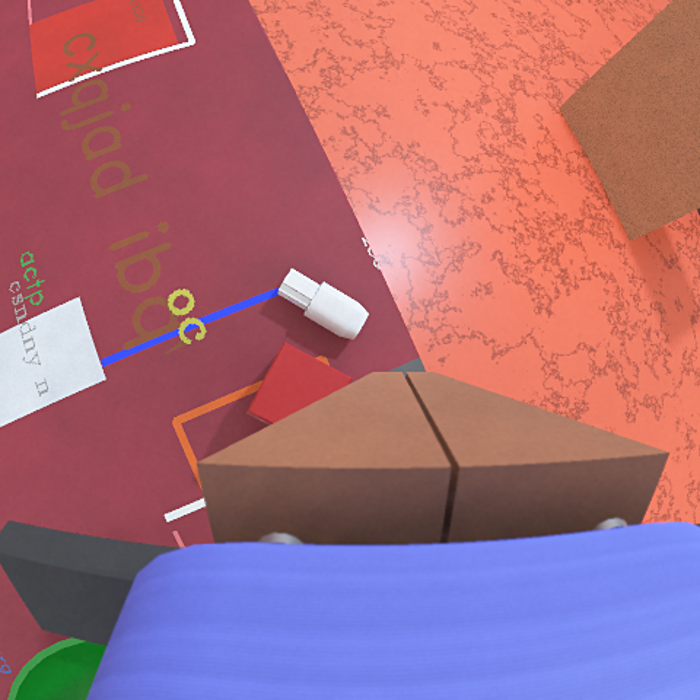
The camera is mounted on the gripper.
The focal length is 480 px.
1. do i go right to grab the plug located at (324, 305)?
no
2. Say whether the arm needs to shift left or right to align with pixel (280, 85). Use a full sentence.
With the gripper as reference, pixel (280, 85) sits to the left.
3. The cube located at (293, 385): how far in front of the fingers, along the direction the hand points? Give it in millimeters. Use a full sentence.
The forward offset of the cube located at (293, 385) from the gripper's fingertips along the approach axis is 75 mm.
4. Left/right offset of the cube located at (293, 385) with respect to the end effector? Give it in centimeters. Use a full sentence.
I need to move sideways to line up with the cube located at (293, 385), and the move is 3.3 cm to the left.
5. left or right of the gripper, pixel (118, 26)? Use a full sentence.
To bring the tool in line with pixel (118, 26), nudge it left.
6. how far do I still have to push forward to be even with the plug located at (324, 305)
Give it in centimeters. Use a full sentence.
Looking down the gripper's axis, the fingertips are behind the plug located at (324, 305) by 11.3 cm.
